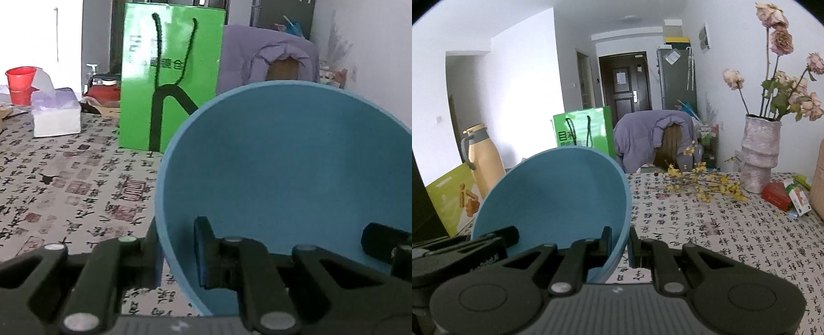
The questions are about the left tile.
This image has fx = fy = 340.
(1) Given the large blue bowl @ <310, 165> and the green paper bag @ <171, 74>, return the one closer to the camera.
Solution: The nearer one is the large blue bowl.
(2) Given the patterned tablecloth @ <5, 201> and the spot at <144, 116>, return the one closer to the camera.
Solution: The nearer one is the patterned tablecloth @ <5, 201>.
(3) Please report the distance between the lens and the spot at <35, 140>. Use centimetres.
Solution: I'd say 62.3cm.
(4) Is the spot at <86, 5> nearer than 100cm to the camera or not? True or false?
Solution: false
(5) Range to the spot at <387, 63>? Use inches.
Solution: Depth: 59.2in.
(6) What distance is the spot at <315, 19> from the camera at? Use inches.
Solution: That's 108.3in.
